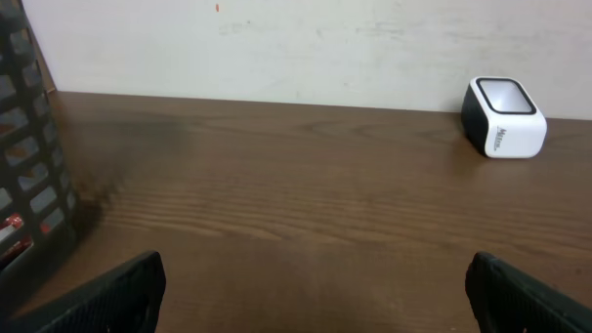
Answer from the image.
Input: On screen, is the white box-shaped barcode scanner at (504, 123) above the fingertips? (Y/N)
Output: Y
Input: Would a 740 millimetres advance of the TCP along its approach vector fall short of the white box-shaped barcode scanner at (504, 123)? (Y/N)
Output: N
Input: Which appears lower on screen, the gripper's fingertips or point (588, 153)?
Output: the gripper's fingertips
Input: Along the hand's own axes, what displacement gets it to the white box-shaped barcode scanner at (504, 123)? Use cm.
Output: right 26.4, down 7.8, forward 34.5
